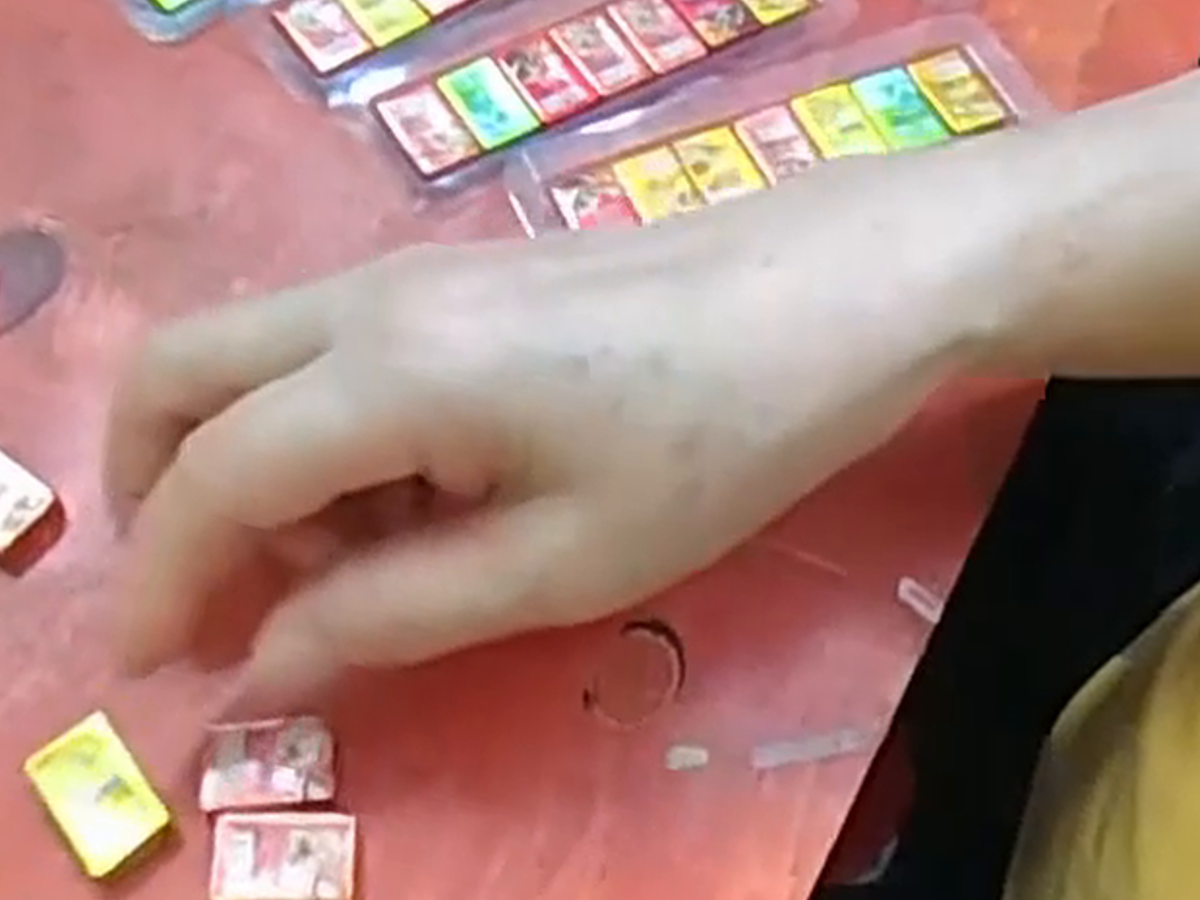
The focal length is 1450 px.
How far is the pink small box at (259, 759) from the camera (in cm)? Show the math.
Edges: (202, 770), (335, 760)
Real size ≈ 2.5 cm
Apparent size = √((335 - 202)² + (770 - 760)²) = 133 px
Depth = focal length · real size / apparent size = 1450 · 2.5 / 133 = 27.3 cm
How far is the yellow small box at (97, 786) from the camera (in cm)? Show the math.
Edges: (52, 739), (132, 860)
Real size ≈ 2.7 cm
Apparent size = √((132 - 52)² + (860 - 739)²) = 145 px
Depth = focal length · real size / apparent size = 1450 · 2.7 / 145 = 27.0 cm
